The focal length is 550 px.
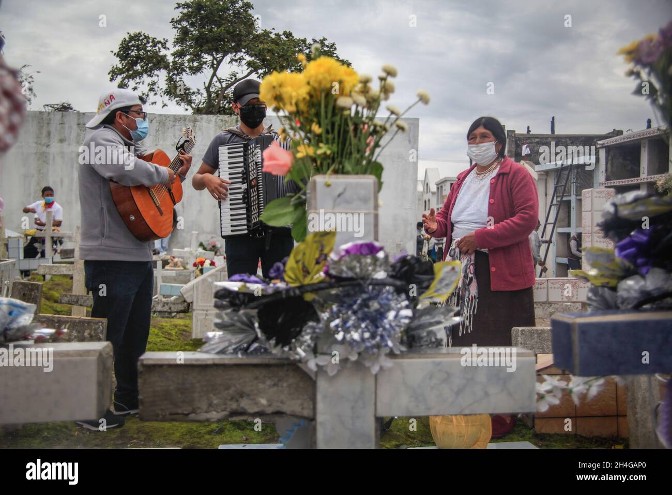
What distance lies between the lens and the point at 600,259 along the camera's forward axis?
219 cm

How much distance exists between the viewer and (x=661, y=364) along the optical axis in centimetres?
193

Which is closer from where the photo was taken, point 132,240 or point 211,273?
point 132,240

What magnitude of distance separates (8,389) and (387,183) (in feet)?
44.8

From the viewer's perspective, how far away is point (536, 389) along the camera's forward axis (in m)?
2.19

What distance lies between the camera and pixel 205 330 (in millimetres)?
6730

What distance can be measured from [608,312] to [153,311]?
638 cm

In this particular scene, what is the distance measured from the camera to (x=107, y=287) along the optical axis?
3.74 meters

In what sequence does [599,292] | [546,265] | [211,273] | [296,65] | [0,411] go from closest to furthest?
[0,411], [599,292], [211,273], [546,265], [296,65]

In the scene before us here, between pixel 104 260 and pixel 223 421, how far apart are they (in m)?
1.47

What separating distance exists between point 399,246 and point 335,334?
41.9ft

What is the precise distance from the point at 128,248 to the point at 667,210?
10.3 ft

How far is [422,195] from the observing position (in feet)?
136

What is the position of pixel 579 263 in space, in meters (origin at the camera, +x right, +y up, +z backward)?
(4.39, -0.29, -9.98)

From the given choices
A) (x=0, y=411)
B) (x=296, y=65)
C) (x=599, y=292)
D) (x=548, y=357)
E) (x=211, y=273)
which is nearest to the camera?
(x=0, y=411)

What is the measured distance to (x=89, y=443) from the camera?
12.2ft

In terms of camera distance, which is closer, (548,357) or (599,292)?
(599,292)

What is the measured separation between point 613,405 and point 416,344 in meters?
2.51

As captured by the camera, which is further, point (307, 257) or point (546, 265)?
point (546, 265)

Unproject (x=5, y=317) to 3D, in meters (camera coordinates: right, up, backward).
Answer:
(-1.20, -0.25, -2.01)

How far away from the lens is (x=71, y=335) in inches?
148

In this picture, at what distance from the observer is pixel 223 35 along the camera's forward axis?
19.1 meters

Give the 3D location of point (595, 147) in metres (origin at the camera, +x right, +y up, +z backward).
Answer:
(5.96, 2.29, -12.71)
